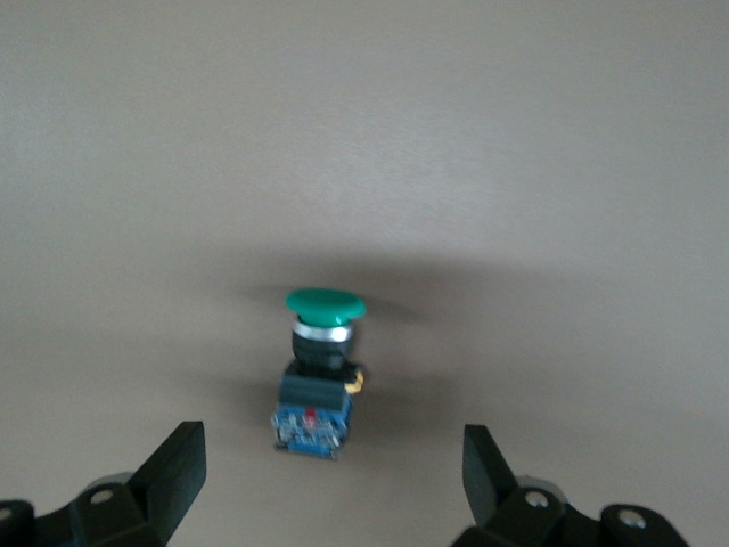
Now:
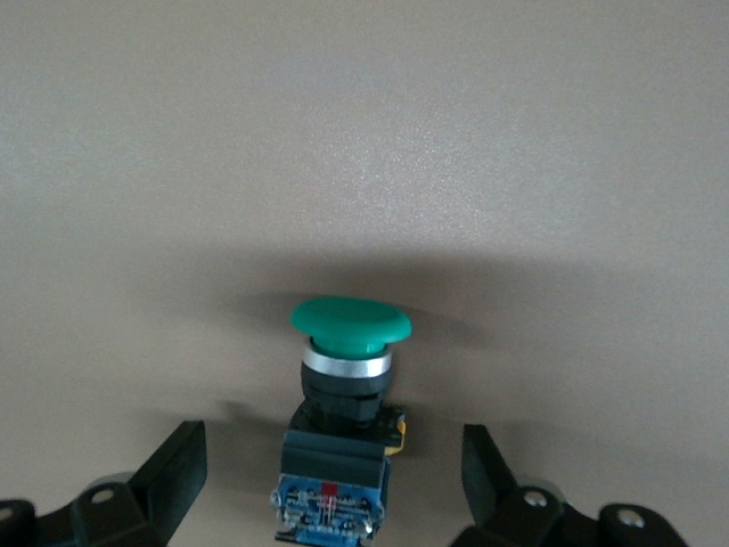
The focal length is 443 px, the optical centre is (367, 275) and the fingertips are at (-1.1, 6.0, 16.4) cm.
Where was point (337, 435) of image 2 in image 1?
[315, 377]
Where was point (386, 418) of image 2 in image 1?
[348, 369]
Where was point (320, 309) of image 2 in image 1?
[305, 296]
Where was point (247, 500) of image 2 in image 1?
[253, 422]
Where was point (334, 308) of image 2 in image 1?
[314, 294]
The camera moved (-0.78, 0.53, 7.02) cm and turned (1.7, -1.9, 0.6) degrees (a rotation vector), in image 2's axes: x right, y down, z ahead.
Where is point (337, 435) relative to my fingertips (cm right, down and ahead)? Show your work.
Match in image 1: (315, 377)
Lens distortion: small
With the camera's turn undone = (315, 377) rotated by (-1.7, 1.9, -0.6) degrees = (331, 391)
Shift in y = 391 - 435 = -44 px
Pixels from centre = 391 - 275 = 116 px
Depth = (focal length × move down - pixels from centre × move ahead) / shift = (443 × 0.53 - 116 × 7.02) / (-44) = (234.79 - 814.32) / (-44) = -579.53 / (-44) = 13.2 cm
Right of the camera = (x - centre x) × depth / focal length = (337 - 367) × 13.2 / 443 = -0.9 cm
Down from the camera = (y - centre y) × depth / focal length = (435 - 275) × 13.2 / 443 = 4.8 cm
From the fingertips = (right, down, depth) - fingertips = (-0.9, 4.8, 13.2) - (-1.1, 6.0, 16.4) = (0.2, -1.2, -3.2) cm
Is that point where the fingertips would close? maybe
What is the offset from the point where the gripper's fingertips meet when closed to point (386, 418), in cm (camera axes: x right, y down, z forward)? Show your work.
Match in image 1: (348, 369)
Lens distortion: small
With the camera's turn undone = (348, 369) rotated by (-1.7, 1.9, -0.6) degrees = (364, 383)
Shift in y = 383 - 418 = -35 px
Pixels from centre = 383 - 275 = 108 px
Depth = (focal length × move down - pixels from centre × move ahead) / shift = (443 × 0.53 - 108 × 7.02) / (-35) = (234.79 - 758.16) / (-35) = -523.37 / (-35) = 15.0 cm
Right of the camera = (x - centre x) × depth / focal length = (386 - 367) × 15.0 / 443 = 0.6 cm
Down from the camera = (y - centre y) × depth / focal length = (418 - 275) × 15.0 / 443 = 4.8 cm
From the fingertips = (right, down, depth) - fingertips = (0.6, 4.8, 15.0) - (-1.1, 6.0, 16.4) = (1.7, -1.2, -1.4) cm
Is that point where the fingertips would close? maybe
